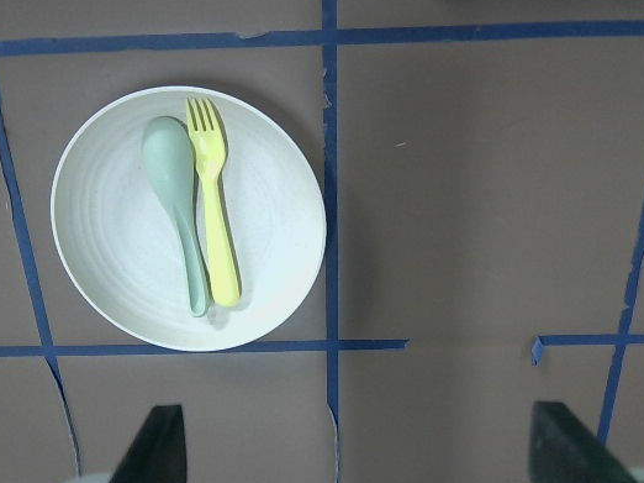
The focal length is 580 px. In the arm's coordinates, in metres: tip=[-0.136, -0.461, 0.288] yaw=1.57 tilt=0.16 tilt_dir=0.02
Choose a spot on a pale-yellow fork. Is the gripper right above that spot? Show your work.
Pale-yellow fork: at (214, 204)
Where the gripper would land: (336, 188)
Offset right in the picture ≈ -0.091 m
Offset up in the picture ≈ -0.008 m
Picture right, in the arm's axes = (cos(yaw), sin(yaw)) = (cos(1.57), sin(1.57)) = (0.001, 1.000)
Picture up, in the arm's axes = (-sin(yaw), cos(yaw)) = (-1.000, 0.001)
Move = offset right × picture right + offset up × picture up = -0.091 × (0.001, 1.000) + (-0.008) × (-1.000, 0.001) = (0.008, -0.091) m
New position = tip + move = (-0.136, -0.461) + (0.008, -0.091) = (-0.128, -0.552) m
Length of the move = √(0.008² + (-0.091)²) = 0.091 m
Lined up (within 0.02 m)? 0.091 ≥ 0.02, so no
